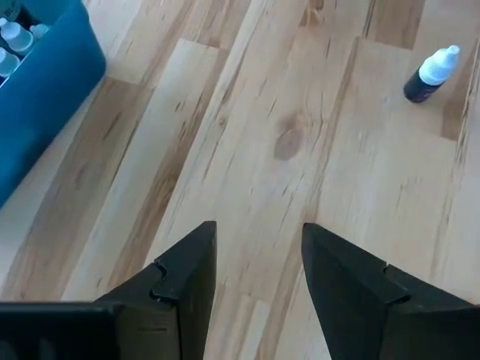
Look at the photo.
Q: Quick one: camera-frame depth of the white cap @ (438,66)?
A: I'd estimate 19.9 cm.
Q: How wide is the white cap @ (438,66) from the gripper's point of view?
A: Around 1.6 cm across.
